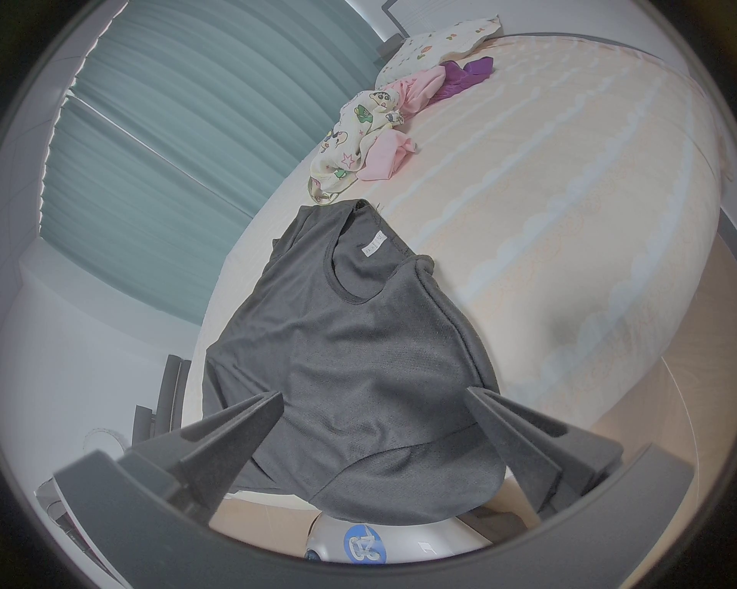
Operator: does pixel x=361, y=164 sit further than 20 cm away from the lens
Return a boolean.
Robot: True
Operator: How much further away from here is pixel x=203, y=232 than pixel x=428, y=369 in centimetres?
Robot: About 126.0 cm.
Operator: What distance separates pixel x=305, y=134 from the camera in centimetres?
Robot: About 116.2 cm.
